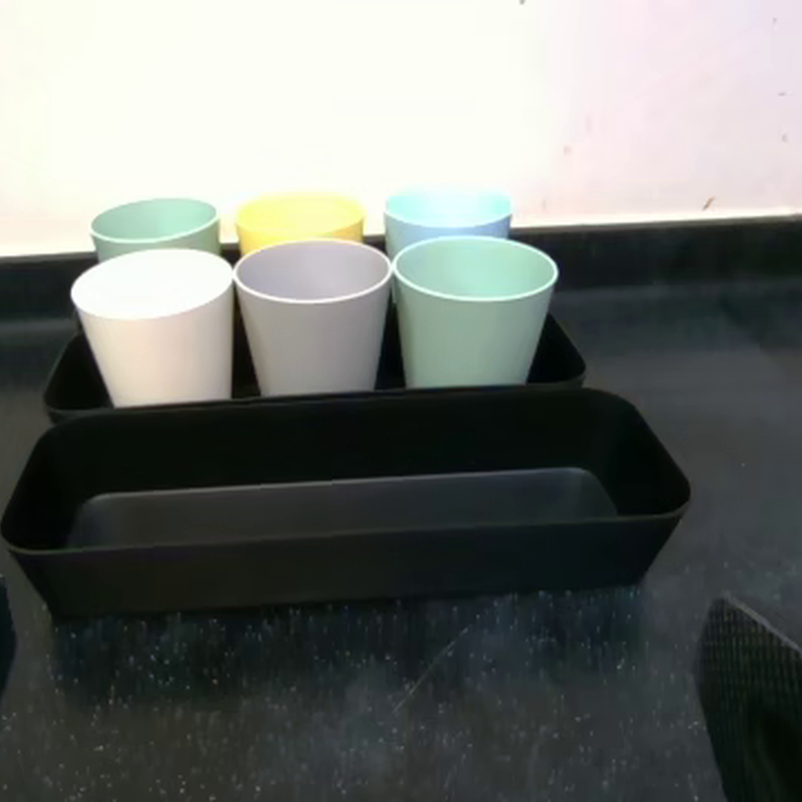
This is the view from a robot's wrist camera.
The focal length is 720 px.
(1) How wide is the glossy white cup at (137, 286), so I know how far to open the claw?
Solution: 6.4 cm
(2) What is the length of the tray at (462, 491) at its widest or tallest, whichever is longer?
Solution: 26.0 cm
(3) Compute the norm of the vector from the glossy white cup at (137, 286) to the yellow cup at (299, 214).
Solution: 12.4 cm
